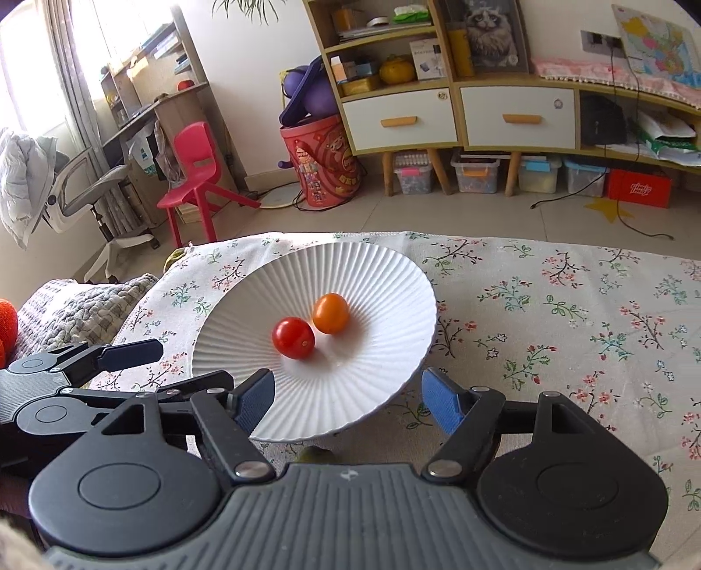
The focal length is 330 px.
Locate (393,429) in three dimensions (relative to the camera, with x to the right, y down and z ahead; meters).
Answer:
(0.031, 0.090, 0.212)

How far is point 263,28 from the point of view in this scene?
1.00 m

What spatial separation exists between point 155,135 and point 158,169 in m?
0.21

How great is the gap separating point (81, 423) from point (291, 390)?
0.16 m

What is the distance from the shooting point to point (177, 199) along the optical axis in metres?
1.17

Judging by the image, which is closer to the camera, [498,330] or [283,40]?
[498,330]

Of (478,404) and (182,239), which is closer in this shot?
(478,404)

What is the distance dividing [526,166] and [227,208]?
138.1 cm

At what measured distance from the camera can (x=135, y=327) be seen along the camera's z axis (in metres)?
0.38

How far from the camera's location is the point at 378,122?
0.95m

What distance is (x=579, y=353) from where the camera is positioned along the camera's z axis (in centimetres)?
21.1

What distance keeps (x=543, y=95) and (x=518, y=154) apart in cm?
23.1

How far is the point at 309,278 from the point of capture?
0.32m

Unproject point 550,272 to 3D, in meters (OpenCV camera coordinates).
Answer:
(0.203, -0.027, 0.283)

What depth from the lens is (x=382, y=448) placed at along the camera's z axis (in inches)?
7.98

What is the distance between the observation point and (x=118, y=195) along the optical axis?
158.1 cm

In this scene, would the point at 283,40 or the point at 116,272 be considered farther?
the point at 116,272

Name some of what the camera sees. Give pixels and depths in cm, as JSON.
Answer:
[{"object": "red tomato", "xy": [293, 338], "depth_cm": 25.9}, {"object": "orange tomato", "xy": [330, 311], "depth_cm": 27.2}, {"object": "plate", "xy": [384, 281], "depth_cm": 28.7}, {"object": "grey knitted blanket", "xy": [73, 308], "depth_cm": 38.7}]
